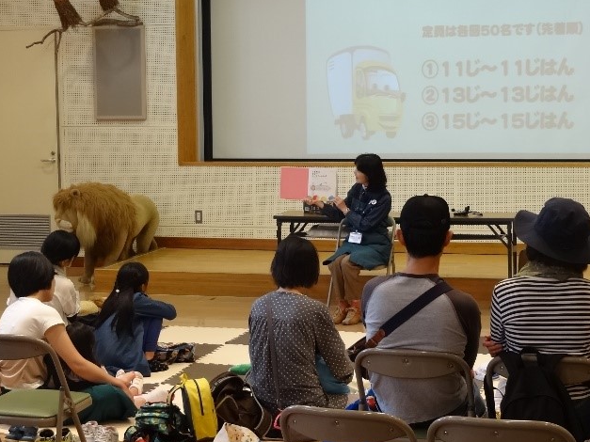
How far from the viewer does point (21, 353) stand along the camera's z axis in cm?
330

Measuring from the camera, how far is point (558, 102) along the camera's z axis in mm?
8642

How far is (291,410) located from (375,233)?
14.0 feet

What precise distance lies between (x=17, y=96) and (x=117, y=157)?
114 centimetres

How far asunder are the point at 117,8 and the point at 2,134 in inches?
66.0

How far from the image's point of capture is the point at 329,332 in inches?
154

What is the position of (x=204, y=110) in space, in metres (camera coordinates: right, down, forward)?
(-0.87, -1.06, 9.39)

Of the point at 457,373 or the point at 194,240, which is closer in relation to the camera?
the point at 457,373

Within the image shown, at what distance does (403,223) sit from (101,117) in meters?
6.75

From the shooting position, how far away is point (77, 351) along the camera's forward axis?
13.6 feet

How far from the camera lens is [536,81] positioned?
28.5 feet

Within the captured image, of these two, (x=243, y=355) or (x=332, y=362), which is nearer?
(x=332, y=362)

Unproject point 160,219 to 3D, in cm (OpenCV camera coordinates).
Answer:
(-129, -1, 937)

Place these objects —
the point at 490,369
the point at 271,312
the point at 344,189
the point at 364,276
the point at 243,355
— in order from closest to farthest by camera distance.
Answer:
the point at 490,369 < the point at 271,312 < the point at 243,355 < the point at 364,276 < the point at 344,189

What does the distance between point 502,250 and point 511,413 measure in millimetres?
6090

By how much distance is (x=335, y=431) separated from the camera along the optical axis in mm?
2458

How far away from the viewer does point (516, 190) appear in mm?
8669

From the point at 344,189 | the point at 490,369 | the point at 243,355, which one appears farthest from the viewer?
the point at 344,189

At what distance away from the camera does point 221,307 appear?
24.0ft

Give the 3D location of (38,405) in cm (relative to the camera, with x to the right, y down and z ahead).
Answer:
(-91, 66, 348)

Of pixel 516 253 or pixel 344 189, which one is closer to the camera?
pixel 516 253

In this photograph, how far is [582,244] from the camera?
2943 mm

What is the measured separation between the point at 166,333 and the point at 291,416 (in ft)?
12.9
